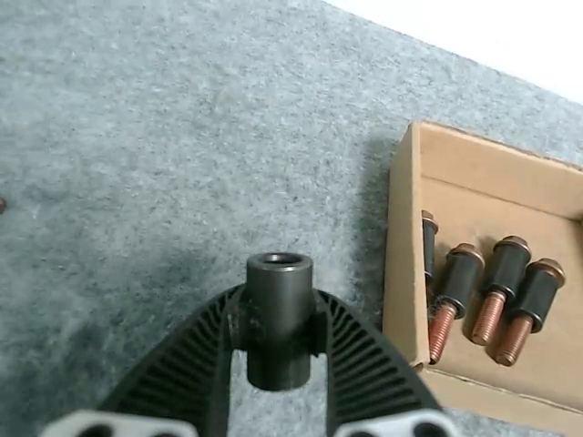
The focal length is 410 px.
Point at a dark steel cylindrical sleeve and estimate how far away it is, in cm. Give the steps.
Position in the image: (278, 299)
Opposite edges: (278, 253), (278, 390)
Apparent size = 390 − 253 = 137 px
Real size ≈ 3.8 cm
Distance = focal length × real size / apparent size = 410 × 3.8 / 137 = 11.4 cm
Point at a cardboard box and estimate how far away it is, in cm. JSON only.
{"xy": [486, 190], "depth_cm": 27.8}
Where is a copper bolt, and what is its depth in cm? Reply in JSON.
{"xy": [521, 327], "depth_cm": 21.0}
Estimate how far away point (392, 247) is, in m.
0.223
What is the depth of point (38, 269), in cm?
17.9
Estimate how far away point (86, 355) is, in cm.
16.3
